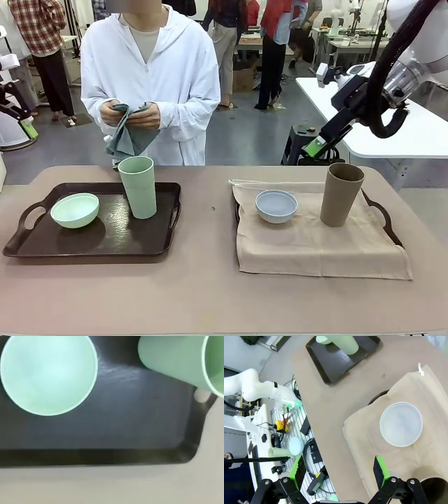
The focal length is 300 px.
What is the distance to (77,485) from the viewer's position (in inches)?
19.25

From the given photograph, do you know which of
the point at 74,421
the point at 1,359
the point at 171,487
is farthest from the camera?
the point at 171,487

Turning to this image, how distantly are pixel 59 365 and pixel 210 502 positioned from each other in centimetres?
51.7

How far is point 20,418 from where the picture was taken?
0.405 metres

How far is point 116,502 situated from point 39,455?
0.192 metres

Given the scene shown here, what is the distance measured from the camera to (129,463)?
0.502 m

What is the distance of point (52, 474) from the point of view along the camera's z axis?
460mm

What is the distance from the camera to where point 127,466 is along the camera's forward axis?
527 mm

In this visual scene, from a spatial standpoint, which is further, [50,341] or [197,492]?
[197,492]

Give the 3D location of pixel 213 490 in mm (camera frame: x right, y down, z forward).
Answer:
(249, 162, 680)

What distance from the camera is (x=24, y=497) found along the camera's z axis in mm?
447

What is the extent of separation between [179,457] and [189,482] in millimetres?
96

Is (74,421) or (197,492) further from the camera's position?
(197,492)

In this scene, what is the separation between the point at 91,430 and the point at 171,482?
0.755 feet

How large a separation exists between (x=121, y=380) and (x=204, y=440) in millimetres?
246

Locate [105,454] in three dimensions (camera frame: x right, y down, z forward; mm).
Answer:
(-11, 57, 483)

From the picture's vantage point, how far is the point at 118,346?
0.451m

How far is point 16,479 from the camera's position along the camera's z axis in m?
0.431

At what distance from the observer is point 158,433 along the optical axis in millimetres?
535

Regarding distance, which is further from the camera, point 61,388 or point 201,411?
point 201,411

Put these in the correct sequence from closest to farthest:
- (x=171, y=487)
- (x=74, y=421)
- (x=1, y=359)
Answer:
1. (x=1, y=359)
2. (x=74, y=421)
3. (x=171, y=487)

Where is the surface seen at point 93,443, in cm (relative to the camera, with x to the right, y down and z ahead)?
(-2.9, 3.7, 47.6)

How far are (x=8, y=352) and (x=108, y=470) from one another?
0.267m
